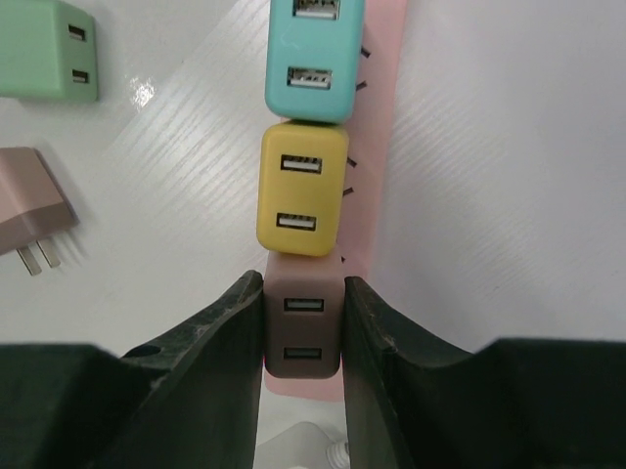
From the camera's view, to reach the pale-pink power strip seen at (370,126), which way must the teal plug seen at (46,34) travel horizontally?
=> right
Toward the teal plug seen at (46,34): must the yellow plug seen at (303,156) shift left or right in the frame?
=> left
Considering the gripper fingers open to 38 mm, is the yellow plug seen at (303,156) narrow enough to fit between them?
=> yes
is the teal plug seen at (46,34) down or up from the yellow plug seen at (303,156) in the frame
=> up
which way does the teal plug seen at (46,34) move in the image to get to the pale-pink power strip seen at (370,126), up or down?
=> down
